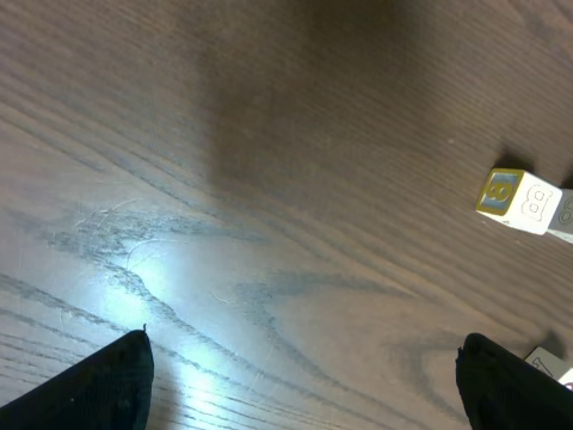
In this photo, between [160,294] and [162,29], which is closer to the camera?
[162,29]

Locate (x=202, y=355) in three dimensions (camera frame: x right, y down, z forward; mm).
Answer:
(-49, 82, 229)

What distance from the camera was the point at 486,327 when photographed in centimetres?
26.0

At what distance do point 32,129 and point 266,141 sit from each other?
116 mm

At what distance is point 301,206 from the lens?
0.738 feet

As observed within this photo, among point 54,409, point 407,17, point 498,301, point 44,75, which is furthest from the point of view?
point 498,301

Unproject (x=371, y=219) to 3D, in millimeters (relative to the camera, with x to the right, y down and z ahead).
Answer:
(52, 3, 233)

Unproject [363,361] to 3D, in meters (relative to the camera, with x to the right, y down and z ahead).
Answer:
(0.050, 0.095, 0.248)

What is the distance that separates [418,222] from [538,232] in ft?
0.231

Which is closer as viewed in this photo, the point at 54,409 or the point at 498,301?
the point at 54,409

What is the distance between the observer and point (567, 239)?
244 millimetres

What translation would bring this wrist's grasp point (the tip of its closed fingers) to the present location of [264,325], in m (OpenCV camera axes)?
(-0.017, 0.032, 0.138)

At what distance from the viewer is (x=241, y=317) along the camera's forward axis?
23.0 cm

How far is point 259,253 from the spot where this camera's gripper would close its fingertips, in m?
0.132

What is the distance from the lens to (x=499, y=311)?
0.259 metres

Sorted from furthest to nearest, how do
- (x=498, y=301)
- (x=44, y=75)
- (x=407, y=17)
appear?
(x=498, y=301) → (x=407, y=17) → (x=44, y=75)

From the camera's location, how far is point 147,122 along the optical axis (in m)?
0.205

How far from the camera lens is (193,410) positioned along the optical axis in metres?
0.234

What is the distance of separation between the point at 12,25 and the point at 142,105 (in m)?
0.067

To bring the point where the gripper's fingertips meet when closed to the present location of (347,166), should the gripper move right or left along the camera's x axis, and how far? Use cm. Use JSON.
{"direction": "right", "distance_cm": 3.2}

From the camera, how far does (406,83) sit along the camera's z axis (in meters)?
0.224

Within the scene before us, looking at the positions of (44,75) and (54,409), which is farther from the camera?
(44,75)

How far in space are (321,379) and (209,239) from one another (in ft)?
0.376

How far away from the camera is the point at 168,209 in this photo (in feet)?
0.699

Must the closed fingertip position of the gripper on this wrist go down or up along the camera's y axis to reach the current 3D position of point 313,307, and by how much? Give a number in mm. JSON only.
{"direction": "down", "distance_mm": 22}

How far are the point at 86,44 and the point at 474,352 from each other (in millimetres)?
212

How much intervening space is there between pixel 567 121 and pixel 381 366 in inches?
7.99
